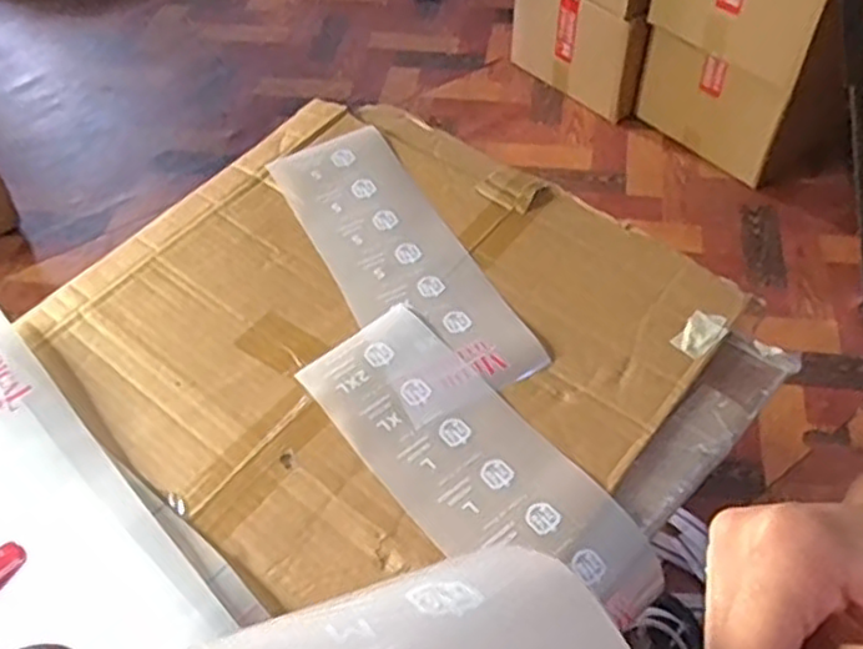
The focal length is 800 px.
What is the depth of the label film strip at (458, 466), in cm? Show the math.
Edge pixels: (333, 348), (631, 624)
Physical span ≈ 29.7 cm
Apparent span = √((631 - 333)² + (624 - 348)²) = 406 px
Distance from the camera = focal length · physical span / apparent span = 800 · 29.7 / 406 = 58.5 cm
